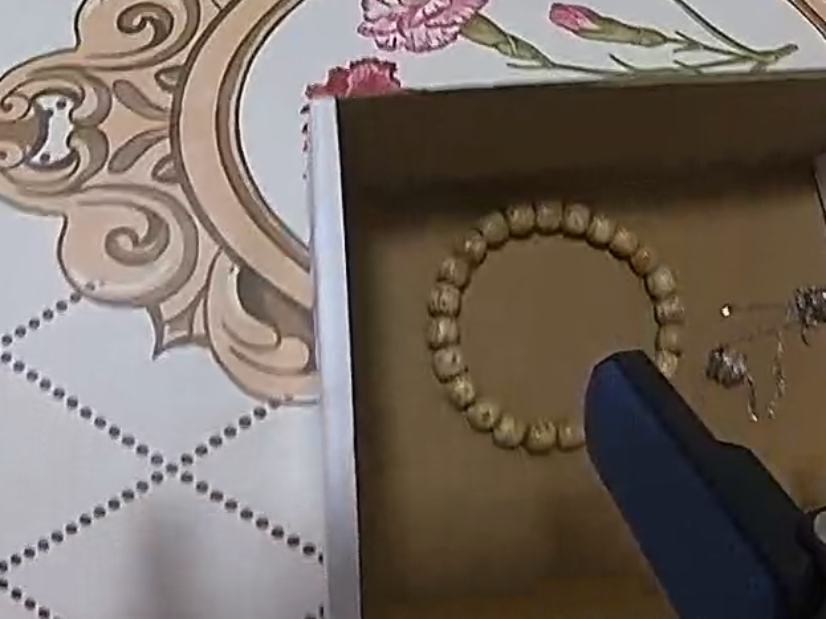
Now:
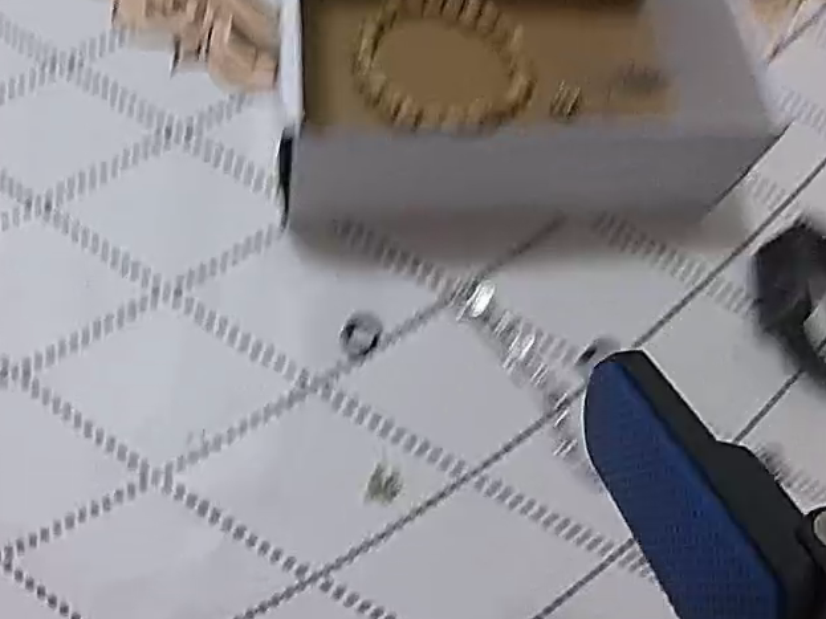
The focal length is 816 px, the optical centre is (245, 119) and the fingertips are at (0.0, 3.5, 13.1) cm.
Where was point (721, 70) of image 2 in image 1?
out of view
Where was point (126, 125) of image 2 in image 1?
[97, 448]
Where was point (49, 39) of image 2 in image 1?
out of view
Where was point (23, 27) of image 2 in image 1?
out of view
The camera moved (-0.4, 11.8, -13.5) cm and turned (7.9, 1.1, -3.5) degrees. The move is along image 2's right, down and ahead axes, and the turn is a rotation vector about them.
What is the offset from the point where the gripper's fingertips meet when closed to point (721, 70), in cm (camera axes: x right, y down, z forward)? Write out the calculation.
Same point in image 1: out of view, so can't triangulate
Depth ≈ 28.9 cm
Right of the camera ≈ 19.3 cm
Down from the camera ≈ -2.0 cm
Offset = (right, down, depth) − fingertips = (19.3, -2.0, 28.9) − (0.0, 3.5, 13.1) = (19.3, -5.5, 15.8) cm
Between the fingers? no
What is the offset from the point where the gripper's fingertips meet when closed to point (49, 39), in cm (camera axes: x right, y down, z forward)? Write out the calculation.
Same point in image 1: out of view, so can't triangulate
Depth ≈ 35.9 cm
Right of the camera ≈ -8.8 cm
Down from the camera ≈ -3.6 cm
Offset = (right, down, depth) − fingertips = (-8.8, -3.6, 35.9) − (0.0, 3.5, 13.1) = (-8.8, -7.1, 22.8) cm
Between the fingers? no
